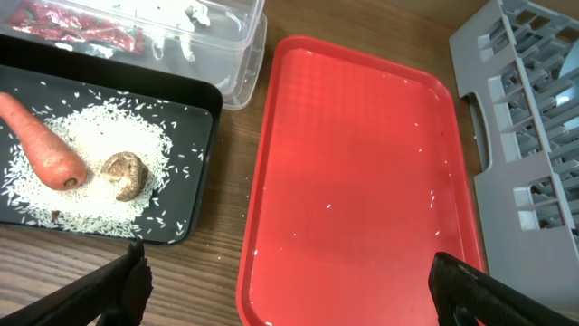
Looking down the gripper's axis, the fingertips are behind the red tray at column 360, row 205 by 0.238 m.
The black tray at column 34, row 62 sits 0.382 m from the gripper's fingertips.
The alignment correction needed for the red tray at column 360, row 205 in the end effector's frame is 0.089 m to the right and 0.136 m down.
